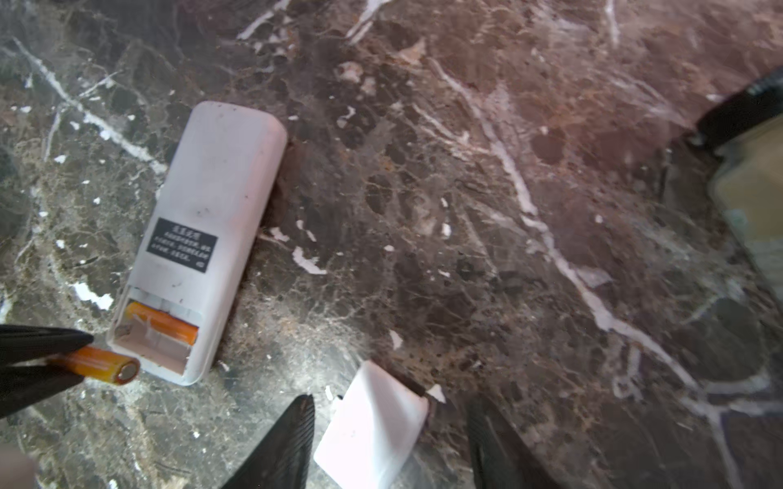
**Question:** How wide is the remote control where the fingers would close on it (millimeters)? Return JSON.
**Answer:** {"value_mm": 55}

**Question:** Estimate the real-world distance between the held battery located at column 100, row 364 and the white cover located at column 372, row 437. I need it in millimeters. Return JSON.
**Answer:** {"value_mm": 115}

